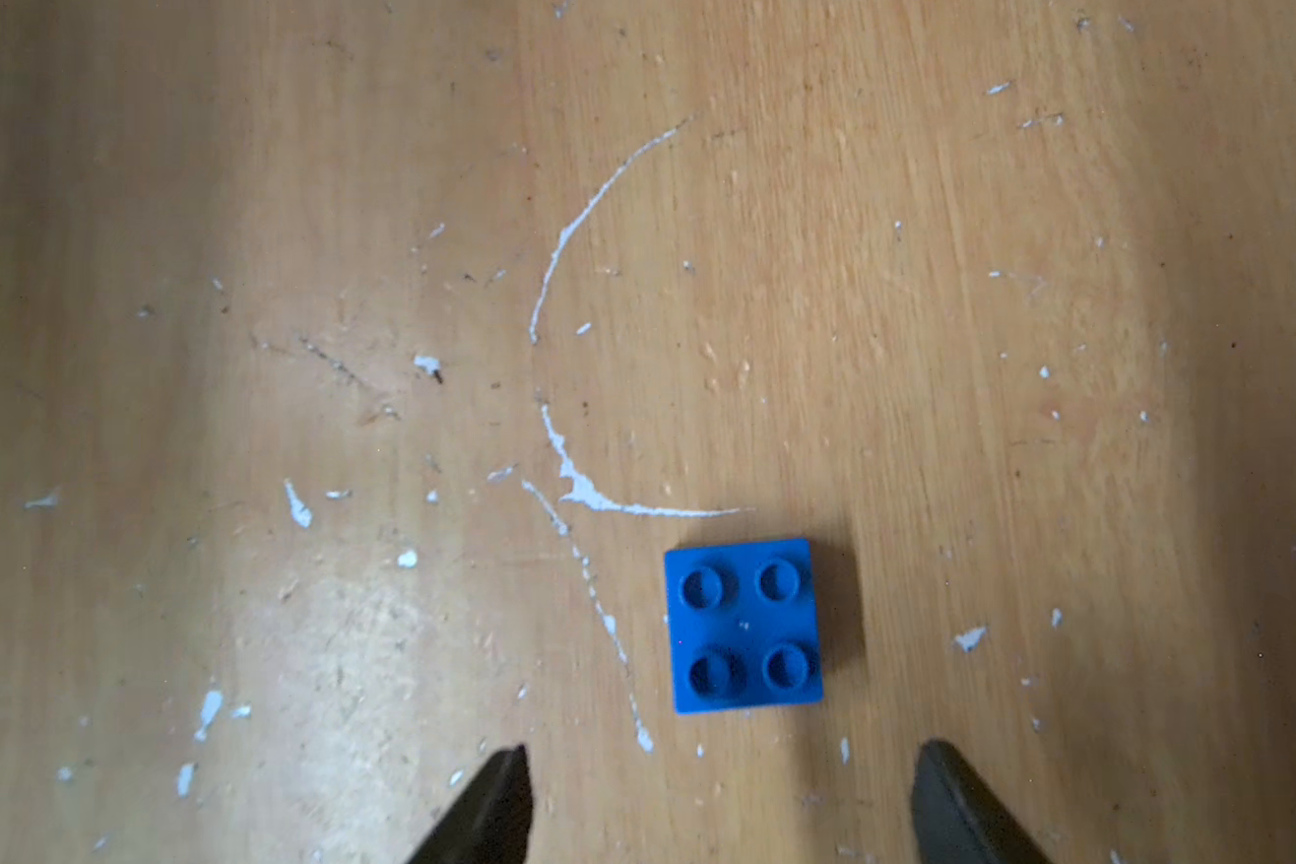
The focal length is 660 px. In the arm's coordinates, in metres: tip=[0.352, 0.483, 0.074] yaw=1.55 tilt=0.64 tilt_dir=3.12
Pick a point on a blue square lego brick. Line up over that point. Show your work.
Blue square lego brick: at (743, 626)
Where the gripper would land: (707, 710)
Offset right in the picture ≈ 0.008 m
Offset up in the picture ≈ 0.015 m
Picture right, in the arm's axes = (cos(yaw), sin(yaw)) = (cos(1.55), sin(1.55)) = (0.021, 1.000)
Picture up, in the arm's axes = (-sin(yaw), cos(yaw)) = (-1.000, 0.021)
Move = offset right × picture right + offset up × picture up = 0.008 × (0.021, 1.000) + 0.015 × (-1.000, 0.021) = (-0.015, 0.008) m
New position = tip + move = (0.352, 0.483) + (-0.015, 0.008) = (0.337, 0.491) m
Distance to move = √((-0.015)² + 0.008²) = 0.017 m
Lined up before moving (within 0.02 m)? 0.017 < 0.02, so yes
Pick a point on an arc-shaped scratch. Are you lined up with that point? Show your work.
Arc-shaped scratch: at (565, 238)
Where the gripper would land: (707, 710)
Offset right in the picture ≈ -0.037 m
Offset up in the picture ≈ 0.102 m
Picture right, in the arm's axes = (cos(yaw), sin(yaw)) = (cos(1.55), sin(1.55)) = (0.021, 1.000)
Picture up, in the arm's axes = (-sin(yaw), cos(yaw)) = (-1.000, 0.021)
Move = offset right × picture right + offset up × picture up = -0.037 × (0.021, 1.000) + 0.102 × (-1.000, 0.021) = (-0.103, -0.035) m
New position = tip + move = (0.352, 0.483) + (-0.103, -0.035) = (0.249, 0.448) m
Distance to move = √((-0.103)² + (-0.035)²) = 0.109 m
Lined up (within 0.02 m)? 0.109 ≥ 0.02, so no
